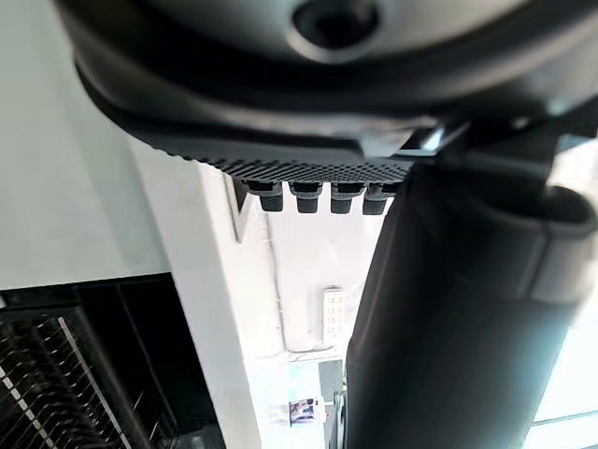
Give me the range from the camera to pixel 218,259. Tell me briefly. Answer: The depth of pixel 218,259 is 21.8 centimeters.
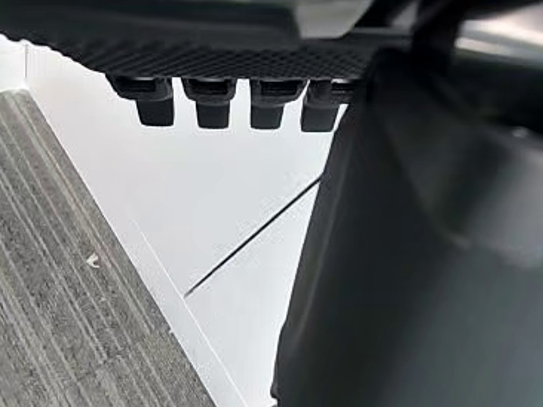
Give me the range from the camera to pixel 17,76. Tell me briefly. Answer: The depth of pixel 17,76 is 63.9 centimeters.
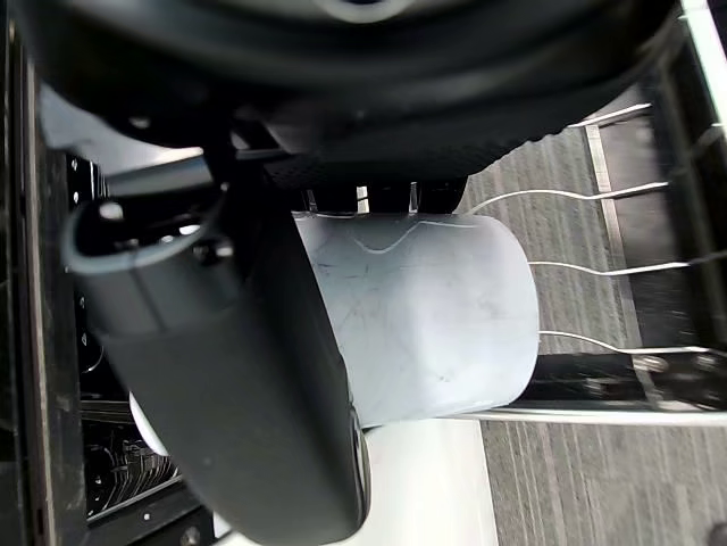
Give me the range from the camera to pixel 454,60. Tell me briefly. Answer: The depth of pixel 454,60 is 4.3 centimeters.
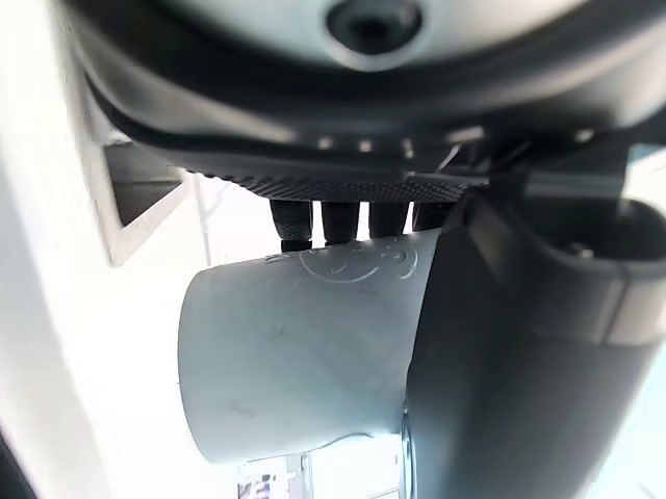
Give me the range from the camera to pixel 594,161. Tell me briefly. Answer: The depth of pixel 594,161 is 4.7 centimeters.
